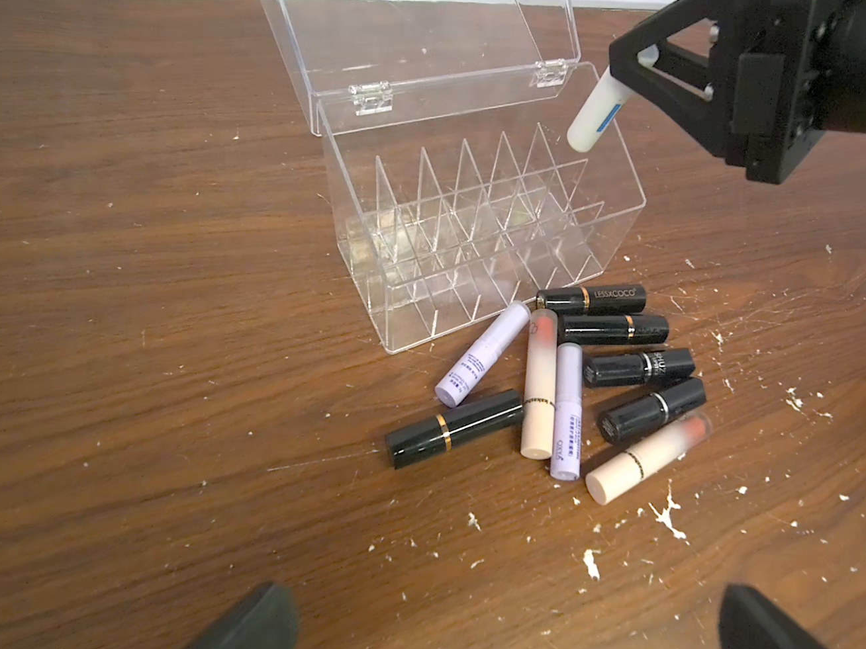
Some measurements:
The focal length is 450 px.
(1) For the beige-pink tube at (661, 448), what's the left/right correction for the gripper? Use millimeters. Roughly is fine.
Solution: 99 mm right
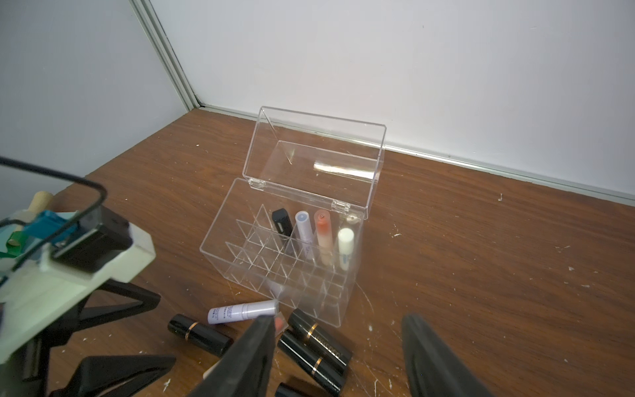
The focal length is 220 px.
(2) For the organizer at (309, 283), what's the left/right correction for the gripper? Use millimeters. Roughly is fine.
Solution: 26 mm left
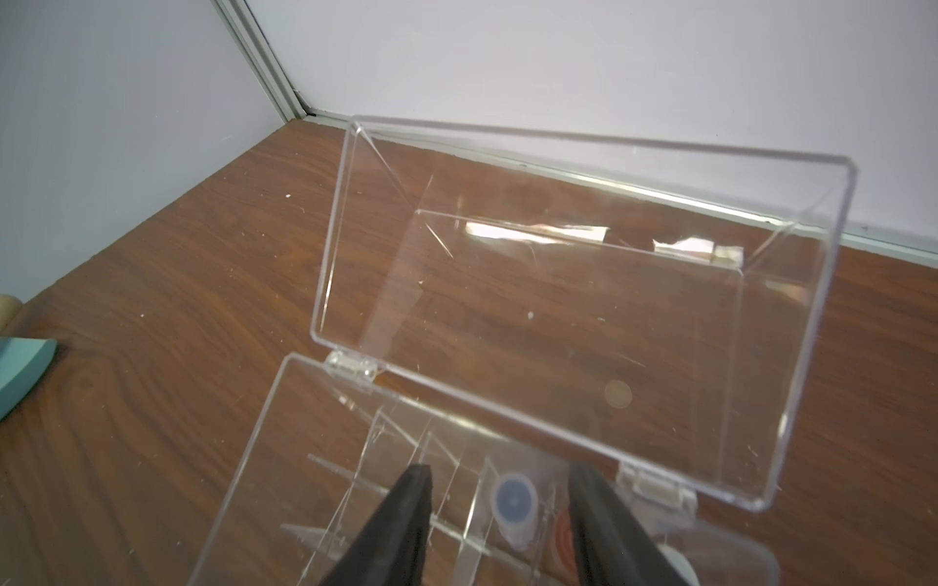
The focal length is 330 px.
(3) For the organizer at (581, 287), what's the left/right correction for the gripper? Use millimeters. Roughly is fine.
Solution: 79 mm right
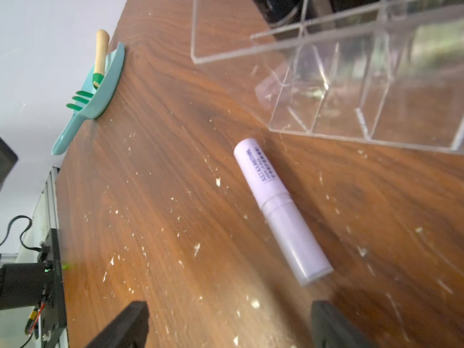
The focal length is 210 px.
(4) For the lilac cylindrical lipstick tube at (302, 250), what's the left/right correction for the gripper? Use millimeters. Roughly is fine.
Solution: 39 mm right
